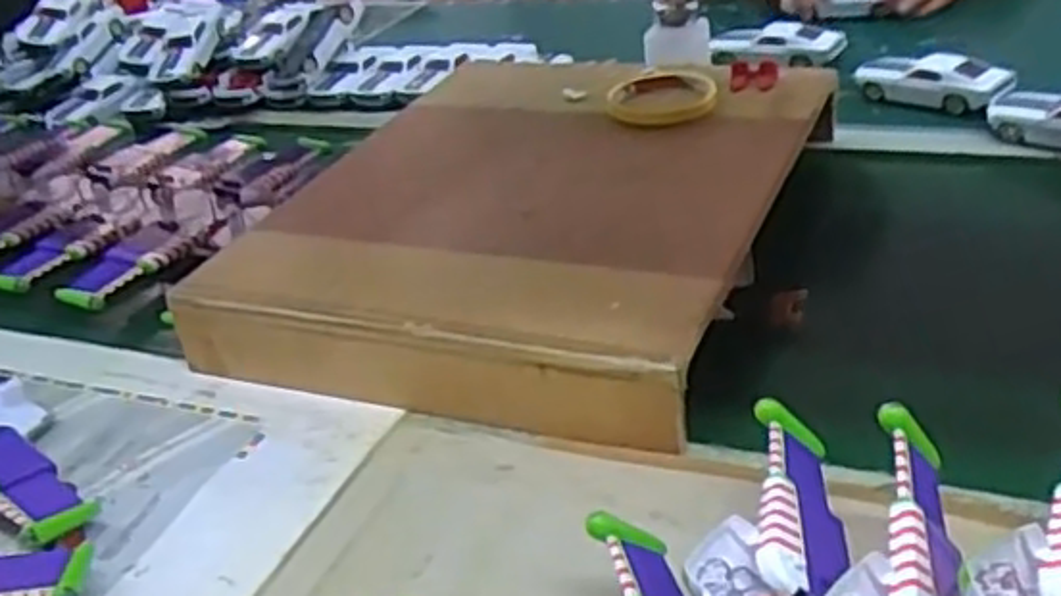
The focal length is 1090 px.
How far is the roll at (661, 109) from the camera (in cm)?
88.9
